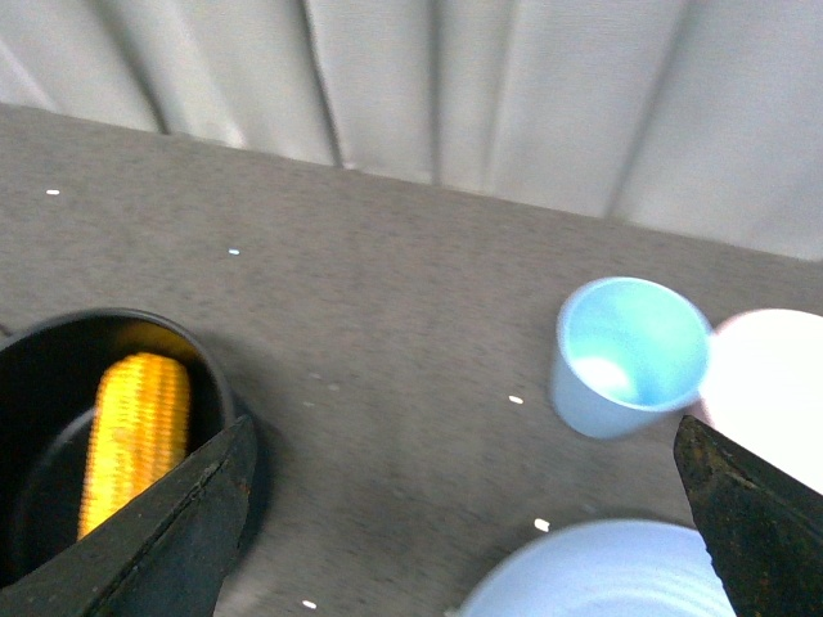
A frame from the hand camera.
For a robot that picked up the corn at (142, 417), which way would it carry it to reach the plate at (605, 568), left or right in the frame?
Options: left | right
right
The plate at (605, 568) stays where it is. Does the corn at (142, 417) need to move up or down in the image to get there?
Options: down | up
down
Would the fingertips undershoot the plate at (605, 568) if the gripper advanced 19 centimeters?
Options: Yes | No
No
